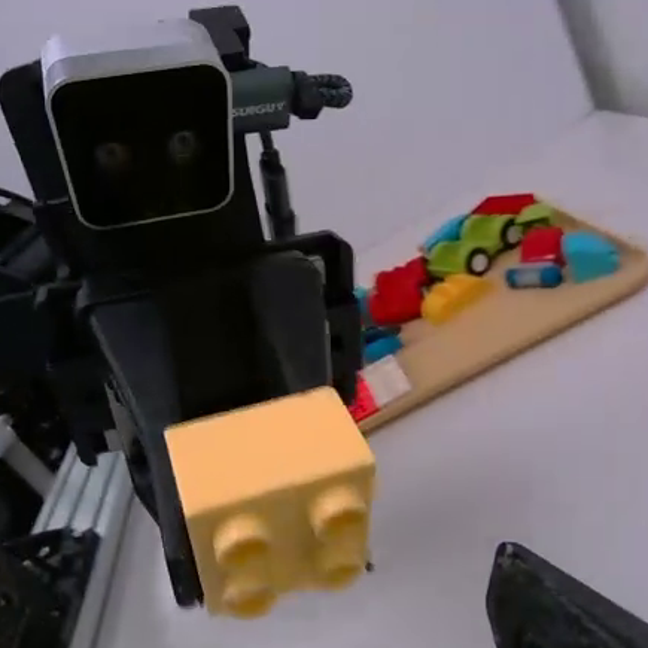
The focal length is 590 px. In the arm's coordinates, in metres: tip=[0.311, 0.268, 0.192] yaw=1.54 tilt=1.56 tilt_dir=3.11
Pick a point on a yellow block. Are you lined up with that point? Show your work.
Yellow block: pixel (271, 475)
Spot straight below the gripper: (253, 578)
Gap right in the image ~ 0.012 m
Gap up in the image ~ 0.006 m
Image right, in the arm's axes = (cos(yaw), sin(yaw)) = (cos(1.54), sin(1.54)) = (0.031, 1.000)
Image up, in the arm's axes = (-sin(yaw), cos(yaw)) = (-1.000, 0.031)
Move = gap right * image right + gap up * image up = 0.012 * (0.031, 1.000) + 0.006 * (-1.000, 0.031) = (-0.006, 0.012) m
New position = tip + move = (0.311, 0.268) + (-0.006, 0.012) = (0.305, 0.280) m
Length of the move = sqrt((-0.006)**2 + 0.012**2) = 0.013 m
Lined up (within 0.02 m)? 0.013 < 0.02, so yes
